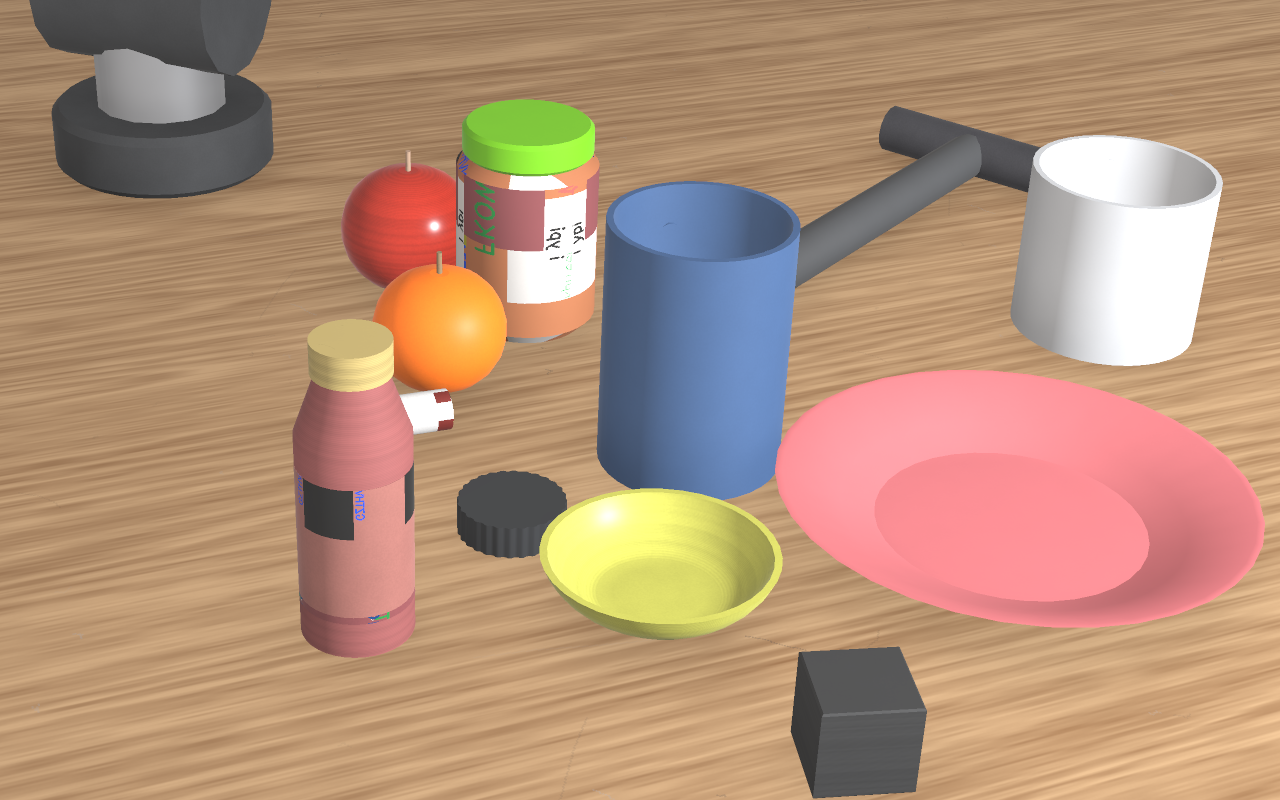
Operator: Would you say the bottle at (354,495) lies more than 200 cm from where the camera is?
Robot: nope
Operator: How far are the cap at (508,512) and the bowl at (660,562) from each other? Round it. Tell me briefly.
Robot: approx 6 cm
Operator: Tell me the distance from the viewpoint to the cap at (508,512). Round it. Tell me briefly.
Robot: Close to 83 cm.
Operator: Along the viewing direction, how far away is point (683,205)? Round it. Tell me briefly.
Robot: About 88 cm from the camera.
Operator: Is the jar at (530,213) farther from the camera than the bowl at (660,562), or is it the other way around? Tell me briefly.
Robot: The jar is deeper.
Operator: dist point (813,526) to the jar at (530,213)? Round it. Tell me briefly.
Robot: Roughly 22 cm.
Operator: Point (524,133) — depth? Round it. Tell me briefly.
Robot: Somewhere near 95 cm.
